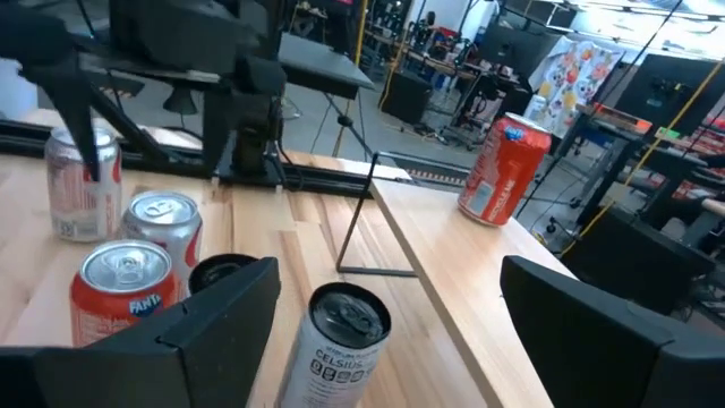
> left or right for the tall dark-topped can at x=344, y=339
left
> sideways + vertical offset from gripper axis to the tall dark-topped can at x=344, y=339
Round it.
1 in left and 4 in down
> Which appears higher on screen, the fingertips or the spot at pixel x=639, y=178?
the spot at pixel x=639, y=178
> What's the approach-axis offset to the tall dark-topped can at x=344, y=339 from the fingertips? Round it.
3 in
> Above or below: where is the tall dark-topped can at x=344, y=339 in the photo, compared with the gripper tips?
below
